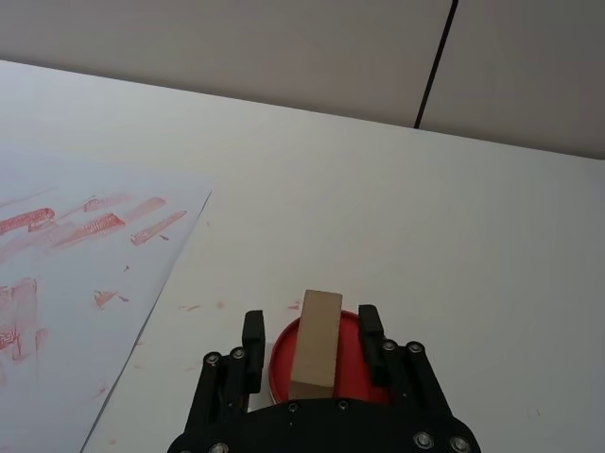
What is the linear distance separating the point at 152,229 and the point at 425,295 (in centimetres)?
19.2

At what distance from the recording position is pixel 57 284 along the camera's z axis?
0.226 metres

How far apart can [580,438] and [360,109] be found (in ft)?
1.012

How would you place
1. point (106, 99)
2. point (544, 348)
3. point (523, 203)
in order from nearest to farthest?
point (544, 348)
point (523, 203)
point (106, 99)

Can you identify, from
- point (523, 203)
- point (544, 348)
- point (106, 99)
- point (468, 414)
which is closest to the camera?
point (468, 414)

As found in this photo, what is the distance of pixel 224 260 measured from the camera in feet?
0.823

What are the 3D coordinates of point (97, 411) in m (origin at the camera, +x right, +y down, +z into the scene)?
(-0.104, 0.094, 0.185)

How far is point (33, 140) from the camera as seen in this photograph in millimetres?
303

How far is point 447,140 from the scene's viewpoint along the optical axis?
0.364 metres

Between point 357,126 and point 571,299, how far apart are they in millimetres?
228

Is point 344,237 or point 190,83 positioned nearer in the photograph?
point 344,237

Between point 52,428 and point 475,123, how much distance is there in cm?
39.9

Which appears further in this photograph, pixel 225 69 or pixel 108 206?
pixel 225 69

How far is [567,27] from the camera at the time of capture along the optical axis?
0.989 feet

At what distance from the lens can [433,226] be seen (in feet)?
0.943

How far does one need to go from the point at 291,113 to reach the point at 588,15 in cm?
25.7

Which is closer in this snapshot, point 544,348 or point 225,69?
point 544,348

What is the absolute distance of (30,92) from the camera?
0.348m

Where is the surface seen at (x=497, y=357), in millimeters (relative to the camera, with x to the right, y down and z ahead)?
(117, 79, 223)

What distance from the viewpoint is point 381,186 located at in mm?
311

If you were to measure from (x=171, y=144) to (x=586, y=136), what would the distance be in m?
0.385

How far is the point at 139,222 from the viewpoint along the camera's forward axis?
261 mm

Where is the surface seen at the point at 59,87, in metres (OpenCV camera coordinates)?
(-0.240, -0.136, 0.359)
